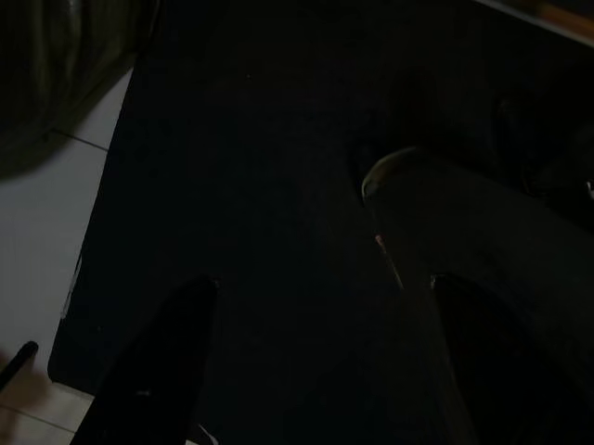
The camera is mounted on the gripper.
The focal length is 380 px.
Say whether the point at column 277, row 277 is located less than 1 meter from the camera that shot this.
a: Yes
b: No
Answer:
a
Measure the point at column 277, row 277 to the point at column 205, row 133, straight line.
a: 1.291 meters
b: 0.594 meters
c: 2.806 meters
d: 0.273 meters
Answer:
d
Depth reading at the point at column 278, row 39?
a: 1.235 meters
b: 0.586 meters
c: 5.476 meters
d: 2.600 meters
Answer:
b
Is it the case that the point at column 329, row 302 lies farther from the camera than the point at column 351, row 55?
a: Yes
b: No
Answer:
a
